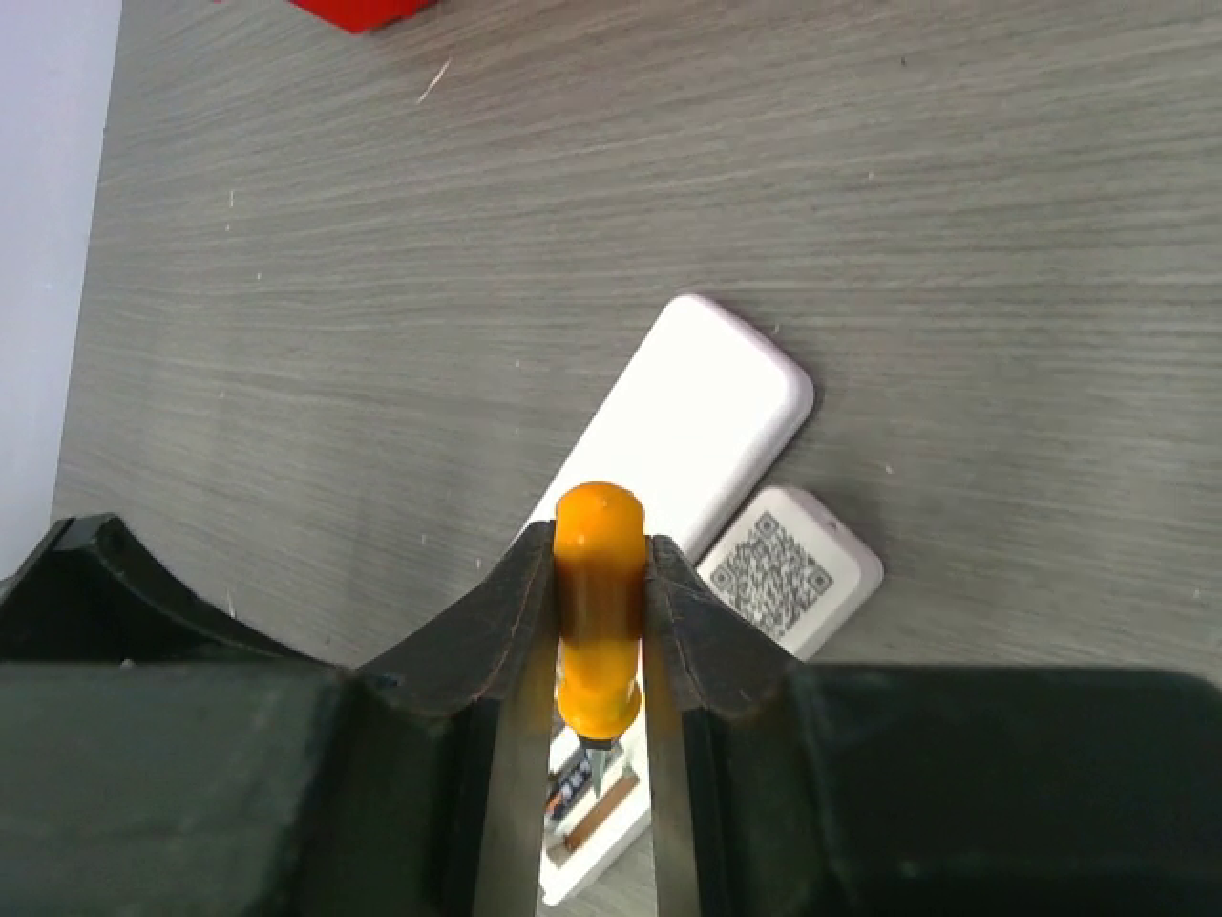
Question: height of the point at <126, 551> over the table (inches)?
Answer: 4 inches

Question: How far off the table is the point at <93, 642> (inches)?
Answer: 4 inches

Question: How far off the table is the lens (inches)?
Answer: 8 inches

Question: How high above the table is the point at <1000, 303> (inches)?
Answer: 0 inches

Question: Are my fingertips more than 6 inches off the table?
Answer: nope

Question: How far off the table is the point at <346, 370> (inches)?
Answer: 0 inches

